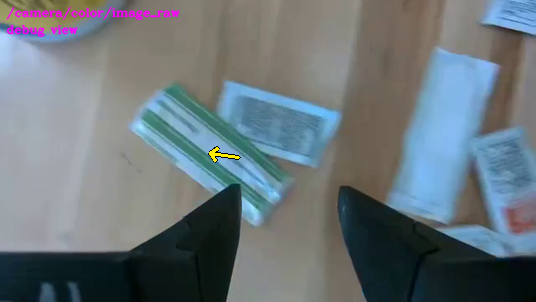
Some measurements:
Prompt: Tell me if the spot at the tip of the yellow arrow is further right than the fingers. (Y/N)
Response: N

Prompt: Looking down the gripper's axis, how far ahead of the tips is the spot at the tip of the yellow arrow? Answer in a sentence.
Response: Looking down the gripper's axis, the fingertips are behind the spot at the tip of the yellow arrow by 0.042 meters.

